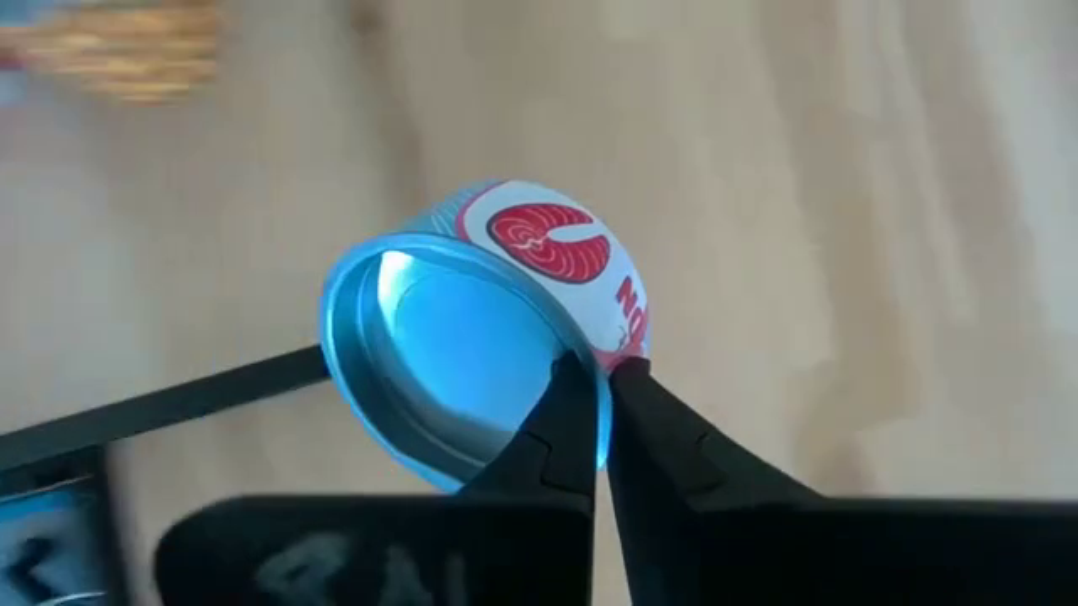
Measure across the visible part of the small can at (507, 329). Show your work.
Physical size ≈ 7.2 cm
Edges: (327, 360), (646, 306)
Size in pixels = √((646 - 327)² + (360 - 306)²) = 324 px
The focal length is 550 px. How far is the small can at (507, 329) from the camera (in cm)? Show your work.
Depth = focal length × physical size / size in pixels = 550 × 7.2 / 324 = 12.2 cm
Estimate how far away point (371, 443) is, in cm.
34.8
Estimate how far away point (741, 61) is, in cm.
36.6
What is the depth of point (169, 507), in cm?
34.4
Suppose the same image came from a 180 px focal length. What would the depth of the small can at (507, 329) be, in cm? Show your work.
Depth = focal length × physical size / size in pixels = 180 × 7.2 / 324 = 4.0 cm
